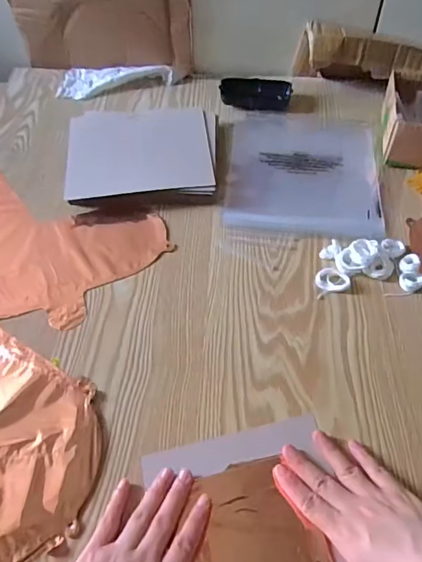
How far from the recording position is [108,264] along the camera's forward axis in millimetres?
540

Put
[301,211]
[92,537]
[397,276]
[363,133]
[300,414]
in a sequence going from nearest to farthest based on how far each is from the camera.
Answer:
[92,537], [300,414], [397,276], [301,211], [363,133]

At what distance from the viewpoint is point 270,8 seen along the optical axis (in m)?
0.719

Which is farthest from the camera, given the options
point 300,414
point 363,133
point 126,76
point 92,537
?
point 126,76

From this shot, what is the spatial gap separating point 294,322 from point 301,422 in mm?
108

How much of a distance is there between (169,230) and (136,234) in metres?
0.042

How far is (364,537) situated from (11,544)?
282 mm

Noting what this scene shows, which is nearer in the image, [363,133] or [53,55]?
[363,133]

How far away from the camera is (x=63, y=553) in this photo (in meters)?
0.373

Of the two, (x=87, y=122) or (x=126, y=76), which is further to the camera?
(x=126, y=76)

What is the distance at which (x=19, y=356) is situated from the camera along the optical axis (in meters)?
0.475

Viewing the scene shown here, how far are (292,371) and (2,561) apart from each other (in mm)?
296

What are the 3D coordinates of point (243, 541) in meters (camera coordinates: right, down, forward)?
(0.027, 0.215, 0.375)

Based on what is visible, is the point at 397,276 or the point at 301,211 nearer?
the point at 397,276

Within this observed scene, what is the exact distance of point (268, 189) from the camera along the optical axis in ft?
1.962

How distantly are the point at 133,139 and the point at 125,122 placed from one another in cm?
4.0

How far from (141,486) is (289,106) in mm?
586

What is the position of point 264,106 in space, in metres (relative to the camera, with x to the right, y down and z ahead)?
(0.086, -0.279, 0.710)

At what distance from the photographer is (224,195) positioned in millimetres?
593

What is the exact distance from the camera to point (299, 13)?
716mm

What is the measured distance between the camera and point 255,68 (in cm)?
77.9

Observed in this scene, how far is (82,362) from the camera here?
46.9 centimetres

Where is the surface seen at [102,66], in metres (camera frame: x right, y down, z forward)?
(-0.192, -0.380, 0.790)
